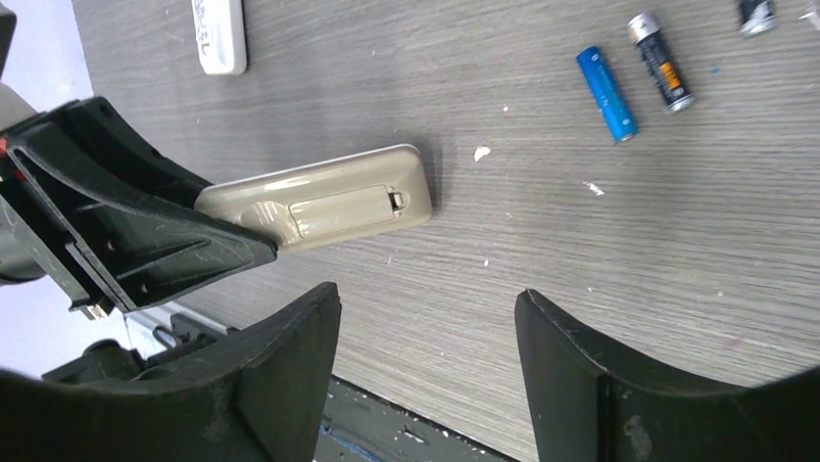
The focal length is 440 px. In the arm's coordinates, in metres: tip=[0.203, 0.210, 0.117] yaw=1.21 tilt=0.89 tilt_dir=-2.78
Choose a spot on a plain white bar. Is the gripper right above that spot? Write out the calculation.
Plain white bar: pixel (220, 36)
Spot straight below the gripper: (557, 239)
Offset right in the image ~ -0.268 m
Offset up in the image ~ 0.123 m
Image right, in the arm's axes = (cos(yaw), sin(yaw)) = (cos(1.21), sin(1.21)) = (0.353, 0.936)
Image up, in the arm's axes = (-sin(yaw), cos(yaw)) = (-0.936, 0.353)
Move = offset right * image right + offset up * image up = -0.268 * (0.353, 0.936) + 0.123 * (-0.936, 0.353) = (-0.210, -0.207) m
New position = tip + move = (0.203, 0.210) + (-0.210, -0.207) = (-0.007, 0.003) m
Distance to move = sqrt((-0.210)**2 + (-0.207)**2) = 0.295 m
Lined up (within 0.02 m)? 0.295 >= 0.02, so no
